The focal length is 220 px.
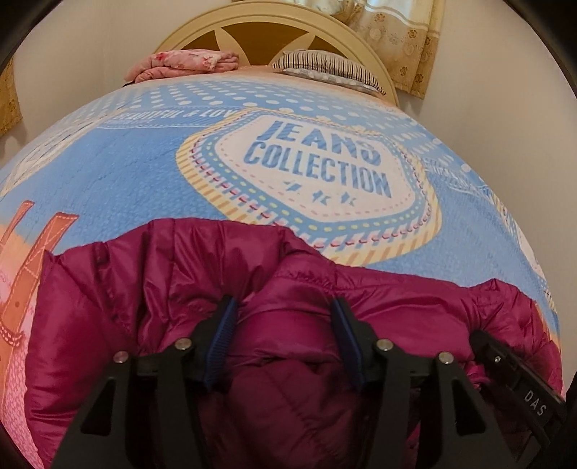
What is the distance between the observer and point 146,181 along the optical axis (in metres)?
0.172

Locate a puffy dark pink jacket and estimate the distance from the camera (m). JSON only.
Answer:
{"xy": [288, 360], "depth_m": 0.086}

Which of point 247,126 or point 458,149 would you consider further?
point 458,149

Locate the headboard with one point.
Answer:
[252,21]

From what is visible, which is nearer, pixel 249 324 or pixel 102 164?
pixel 249 324

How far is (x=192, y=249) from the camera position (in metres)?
0.107

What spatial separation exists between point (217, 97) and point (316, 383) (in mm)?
524

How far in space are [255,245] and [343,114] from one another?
438 mm

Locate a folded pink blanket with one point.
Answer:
[184, 65]

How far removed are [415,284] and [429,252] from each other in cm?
7.2

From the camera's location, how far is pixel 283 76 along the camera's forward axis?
0.797m

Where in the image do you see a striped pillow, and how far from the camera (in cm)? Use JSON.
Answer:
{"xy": [324, 66], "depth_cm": 84.3}

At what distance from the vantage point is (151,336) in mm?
86

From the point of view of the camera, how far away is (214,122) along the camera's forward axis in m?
0.280

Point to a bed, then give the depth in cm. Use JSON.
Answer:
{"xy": [144, 162], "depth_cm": 19.2}

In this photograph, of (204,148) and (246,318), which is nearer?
(246,318)

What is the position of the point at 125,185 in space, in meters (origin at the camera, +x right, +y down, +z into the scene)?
(-0.148, -0.057, 0.165)

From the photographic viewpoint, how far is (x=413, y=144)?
0.382 metres

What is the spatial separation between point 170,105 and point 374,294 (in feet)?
1.588

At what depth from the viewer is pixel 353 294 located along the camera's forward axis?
115 mm

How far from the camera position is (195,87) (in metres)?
0.480

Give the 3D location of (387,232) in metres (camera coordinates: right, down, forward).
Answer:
(0.091, -0.012, 0.175)
